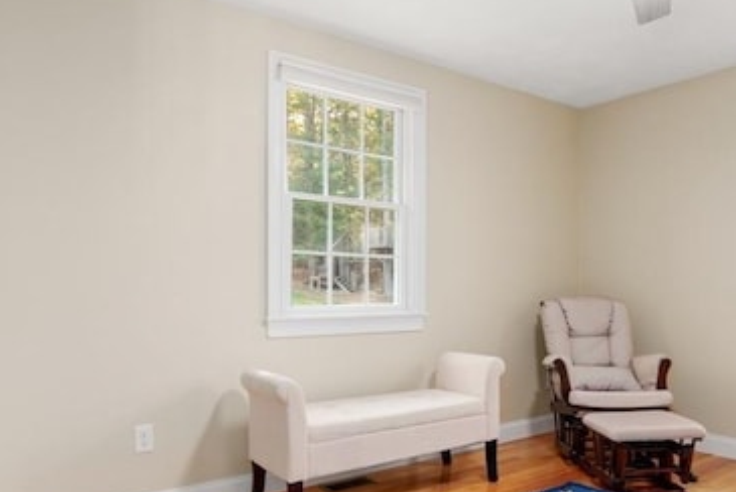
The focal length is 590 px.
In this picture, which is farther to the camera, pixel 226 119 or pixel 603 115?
pixel 603 115

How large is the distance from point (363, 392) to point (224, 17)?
2.20 meters

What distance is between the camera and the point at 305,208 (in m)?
3.52

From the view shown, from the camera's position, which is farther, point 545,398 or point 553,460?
point 545,398

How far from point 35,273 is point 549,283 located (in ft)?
11.2

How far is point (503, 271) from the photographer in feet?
14.1

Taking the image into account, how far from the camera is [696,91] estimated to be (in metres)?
4.02

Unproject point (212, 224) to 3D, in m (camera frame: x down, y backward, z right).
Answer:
(-0.09, -3.17, -0.78)

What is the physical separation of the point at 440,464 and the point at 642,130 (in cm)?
289

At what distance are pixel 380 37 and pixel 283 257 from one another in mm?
1433

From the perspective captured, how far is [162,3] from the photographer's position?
3.12 m

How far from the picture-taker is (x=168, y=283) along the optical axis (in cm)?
302

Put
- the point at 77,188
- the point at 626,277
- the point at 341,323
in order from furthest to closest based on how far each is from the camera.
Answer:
the point at 626,277
the point at 341,323
the point at 77,188

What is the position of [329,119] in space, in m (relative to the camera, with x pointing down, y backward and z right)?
(-0.74, -3.67, -0.21)

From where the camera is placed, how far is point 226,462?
309 cm

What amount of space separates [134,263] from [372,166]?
1.56 metres

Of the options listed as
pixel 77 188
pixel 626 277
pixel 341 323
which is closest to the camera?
pixel 77 188

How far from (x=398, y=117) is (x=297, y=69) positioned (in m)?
0.76

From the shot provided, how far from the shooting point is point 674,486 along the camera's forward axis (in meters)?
2.96

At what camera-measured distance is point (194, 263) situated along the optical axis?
310 cm

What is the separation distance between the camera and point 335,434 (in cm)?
272

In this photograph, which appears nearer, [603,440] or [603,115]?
[603,440]

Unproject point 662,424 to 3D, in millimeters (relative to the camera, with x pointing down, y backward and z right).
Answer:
(976, -2981, 1614)
